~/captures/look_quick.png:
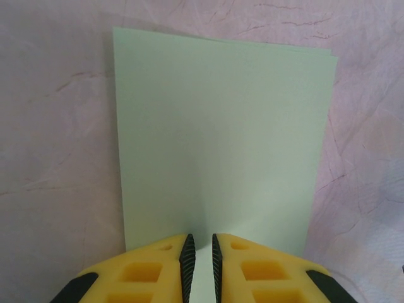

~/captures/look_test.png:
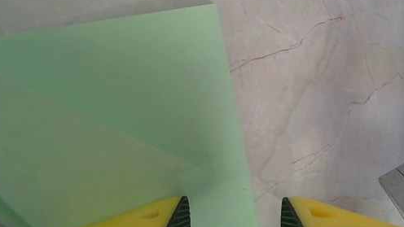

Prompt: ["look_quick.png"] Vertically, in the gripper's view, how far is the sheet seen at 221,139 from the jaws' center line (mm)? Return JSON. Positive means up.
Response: {"up_mm": 38}

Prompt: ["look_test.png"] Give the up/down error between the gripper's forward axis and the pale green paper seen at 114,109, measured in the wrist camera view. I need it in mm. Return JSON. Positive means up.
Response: {"up_mm": 33}

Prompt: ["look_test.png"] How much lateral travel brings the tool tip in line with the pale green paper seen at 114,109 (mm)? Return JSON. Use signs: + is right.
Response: {"right_mm": -31}

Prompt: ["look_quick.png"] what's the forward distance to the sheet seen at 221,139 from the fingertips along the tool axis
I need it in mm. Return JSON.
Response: {"result_mm": 12}

